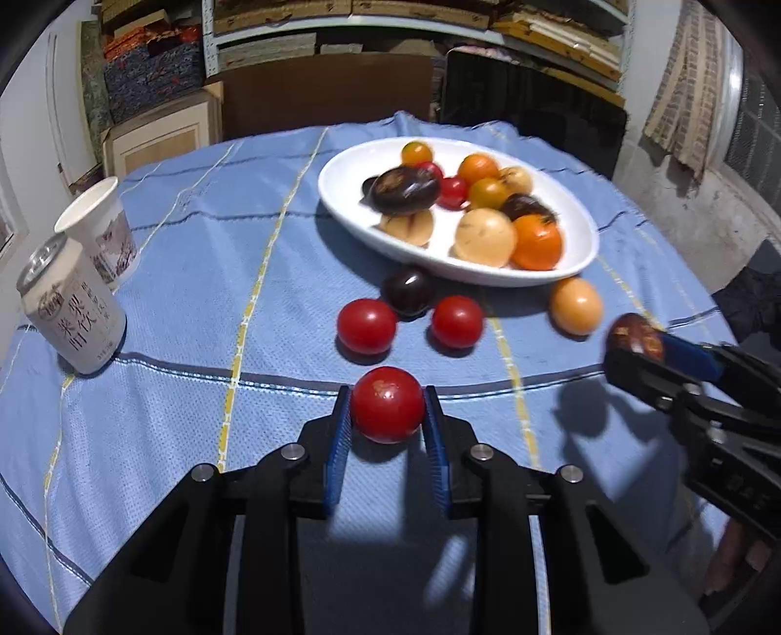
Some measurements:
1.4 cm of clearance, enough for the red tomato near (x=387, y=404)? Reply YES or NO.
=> NO.
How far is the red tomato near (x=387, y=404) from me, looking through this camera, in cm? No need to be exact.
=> 10 cm.
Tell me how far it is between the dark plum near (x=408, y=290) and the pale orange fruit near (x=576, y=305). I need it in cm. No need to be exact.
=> 11 cm.
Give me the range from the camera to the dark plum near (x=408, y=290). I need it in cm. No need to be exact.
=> 17 cm.
